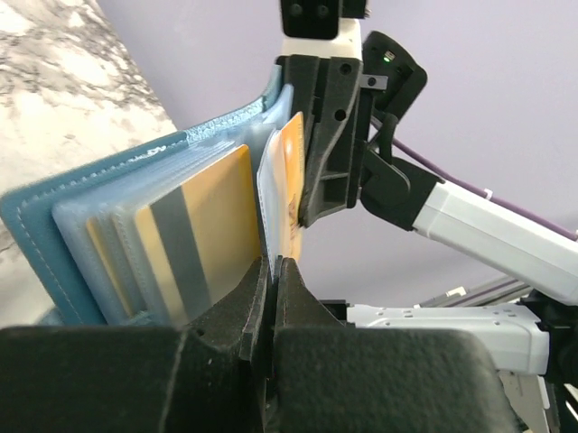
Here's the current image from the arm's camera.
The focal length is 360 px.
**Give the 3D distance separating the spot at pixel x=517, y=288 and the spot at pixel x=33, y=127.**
Somewhere around 76.7 cm.

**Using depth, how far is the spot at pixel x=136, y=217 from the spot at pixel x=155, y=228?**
Approximately 0.8 cm.

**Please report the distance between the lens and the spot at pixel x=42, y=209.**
9.3 cm.

